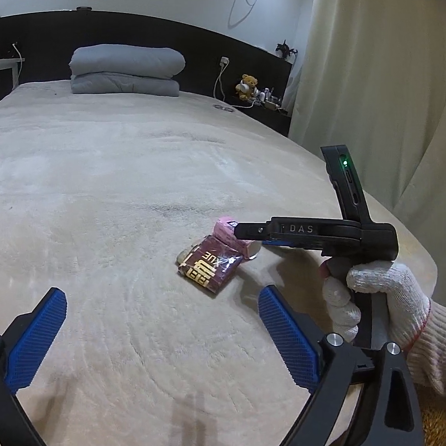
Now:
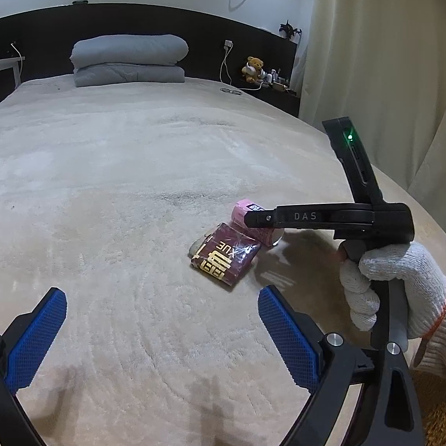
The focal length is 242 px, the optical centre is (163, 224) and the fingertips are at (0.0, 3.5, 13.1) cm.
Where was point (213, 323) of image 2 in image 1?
[197, 326]
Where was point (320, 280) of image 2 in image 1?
[302, 293]
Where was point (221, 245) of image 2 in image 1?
[207, 255]
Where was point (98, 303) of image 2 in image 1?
[90, 303]
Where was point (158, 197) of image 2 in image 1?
[150, 208]
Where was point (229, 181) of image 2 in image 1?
[216, 196]
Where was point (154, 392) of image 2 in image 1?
[141, 387]
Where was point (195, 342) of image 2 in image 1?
[180, 342]
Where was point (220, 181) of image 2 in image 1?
[207, 196]
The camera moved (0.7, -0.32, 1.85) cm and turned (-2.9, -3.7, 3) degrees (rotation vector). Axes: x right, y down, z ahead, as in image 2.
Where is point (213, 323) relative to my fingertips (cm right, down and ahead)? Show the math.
In image 1: (197, 326)
Lens distortion: small
Without the rotation = (197, 326) rotated by (2.9, 3.7, -3) degrees = (217, 311)
Disparity in y = 311 - 323 = -12 px
Pixels from centre = 311 - 224 = 87 px
Depth = (focal length * move down - pixels from centre * move ahead) / disparity = (242 * (-0.32) - 87 * 1.85) / (-12) = (-77.44 - 160.95) / (-12) = -238.39 / (-12) = 19.9 cm
Right of the camera ≈ 4.4 cm
Down from the camera ≈ 8.8 cm
Offset = (right, down, depth) - fingertips = (4.4, 8.8, 19.9) - (0.0, 3.5, 13.1) = (4.4, 5.3, 6.8) cm
Between the fingers? no
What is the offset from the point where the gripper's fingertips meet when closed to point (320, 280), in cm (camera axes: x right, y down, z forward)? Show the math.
In image 1: (302, 293)
Lens distortion: too large to triangulate
Depth ≈ 23.0 cm
Right of the camera ≈ 18.1 cm
Down from the camera ≈ 6.5 cm
Offset = (right, down, depth) - fingertips = (18.1, 6.5, 23.0) - (0.0, 3.5, 13.1) = (18.1, 3.0, 9.9) cm
Between the fingers? no
